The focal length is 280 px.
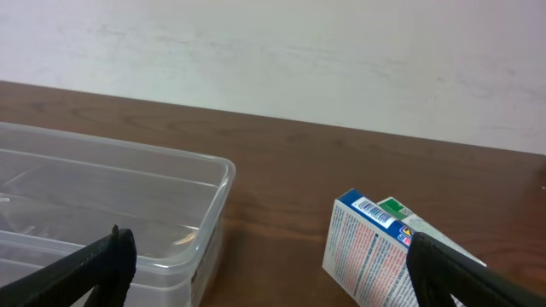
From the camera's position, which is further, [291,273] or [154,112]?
[154,112]

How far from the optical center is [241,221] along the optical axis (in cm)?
34.2

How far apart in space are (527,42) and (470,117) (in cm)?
15.8

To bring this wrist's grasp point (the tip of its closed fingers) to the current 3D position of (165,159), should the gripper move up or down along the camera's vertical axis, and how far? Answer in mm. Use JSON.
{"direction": "up", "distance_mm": 27}

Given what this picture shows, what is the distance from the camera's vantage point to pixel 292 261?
0.297m

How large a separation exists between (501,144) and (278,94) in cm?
50.5

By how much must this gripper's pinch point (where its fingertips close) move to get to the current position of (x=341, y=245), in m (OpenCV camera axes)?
(0.065, 0.050, 0.157)

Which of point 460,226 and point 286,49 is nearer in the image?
point 460,226

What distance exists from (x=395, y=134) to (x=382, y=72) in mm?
145

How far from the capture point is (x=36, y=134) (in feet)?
0.948

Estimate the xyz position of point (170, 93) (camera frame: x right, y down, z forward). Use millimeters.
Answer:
(-229, -135, 632)

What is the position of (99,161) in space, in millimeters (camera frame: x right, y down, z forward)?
(-187, 10, 300)

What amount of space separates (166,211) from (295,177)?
0.650 ft

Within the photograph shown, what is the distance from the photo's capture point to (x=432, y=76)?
555mm

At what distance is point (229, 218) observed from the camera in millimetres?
342

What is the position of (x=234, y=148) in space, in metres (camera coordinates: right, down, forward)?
(-0.065, -0.006, 0.494)

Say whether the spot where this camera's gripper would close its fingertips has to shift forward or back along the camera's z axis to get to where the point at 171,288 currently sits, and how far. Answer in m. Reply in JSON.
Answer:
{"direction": "forward", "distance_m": 0.087}

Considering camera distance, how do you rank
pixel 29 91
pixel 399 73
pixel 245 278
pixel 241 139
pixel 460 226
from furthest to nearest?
pixel 29 91 > pixel 399 73 > pixel 241 139 > pixel 460 226 > pixel 245 278

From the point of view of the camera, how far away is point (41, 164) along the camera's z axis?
30.7cm

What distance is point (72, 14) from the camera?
1.883 ft

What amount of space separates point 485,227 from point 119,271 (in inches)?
17.84

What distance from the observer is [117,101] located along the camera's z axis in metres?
0.622

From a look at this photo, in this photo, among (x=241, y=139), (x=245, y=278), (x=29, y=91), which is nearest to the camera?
(x=245, y=278)

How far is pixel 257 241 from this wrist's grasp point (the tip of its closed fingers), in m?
0.232

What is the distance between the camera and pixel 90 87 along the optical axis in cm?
64.7

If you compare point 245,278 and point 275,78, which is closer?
point 245,278

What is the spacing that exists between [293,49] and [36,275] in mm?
557
